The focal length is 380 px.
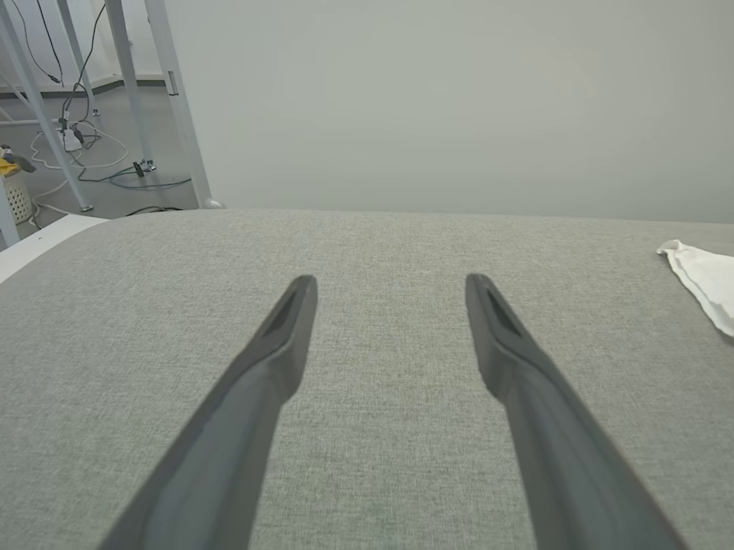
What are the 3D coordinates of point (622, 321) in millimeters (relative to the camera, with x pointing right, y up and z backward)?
(172, -31, -245)

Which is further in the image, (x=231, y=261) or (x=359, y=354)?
(x=231, y=261)

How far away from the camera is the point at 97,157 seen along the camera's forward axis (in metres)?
1.549

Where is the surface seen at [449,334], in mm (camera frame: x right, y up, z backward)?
(52, -37, -236)

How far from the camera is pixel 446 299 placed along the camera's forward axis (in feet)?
0.862

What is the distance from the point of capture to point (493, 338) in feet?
0.266

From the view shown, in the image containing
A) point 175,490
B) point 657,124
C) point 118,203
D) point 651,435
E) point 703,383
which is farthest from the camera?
point 118,203

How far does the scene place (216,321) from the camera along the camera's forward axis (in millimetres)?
251

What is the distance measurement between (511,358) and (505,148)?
558 mm

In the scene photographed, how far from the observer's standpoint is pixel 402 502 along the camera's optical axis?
163 mm

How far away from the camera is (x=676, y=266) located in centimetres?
29.9

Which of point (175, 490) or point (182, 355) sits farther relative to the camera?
point (182, 355)

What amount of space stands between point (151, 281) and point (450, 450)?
0.815 feet

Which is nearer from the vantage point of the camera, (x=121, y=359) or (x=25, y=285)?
(x=121, y=359)

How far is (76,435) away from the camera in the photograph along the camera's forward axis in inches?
7.44

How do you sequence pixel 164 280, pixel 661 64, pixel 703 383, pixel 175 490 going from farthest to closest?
pixel 661 64, pixel 164 280, pixel 703 383, pixel 175 490

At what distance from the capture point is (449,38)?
477mm

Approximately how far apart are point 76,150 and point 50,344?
6.058 ft

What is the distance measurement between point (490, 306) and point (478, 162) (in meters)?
0.541

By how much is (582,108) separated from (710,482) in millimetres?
508

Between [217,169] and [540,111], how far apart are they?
52.0cm

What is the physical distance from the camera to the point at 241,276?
289mm

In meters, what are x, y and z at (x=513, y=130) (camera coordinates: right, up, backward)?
(0.219, 0.217, -0.542)
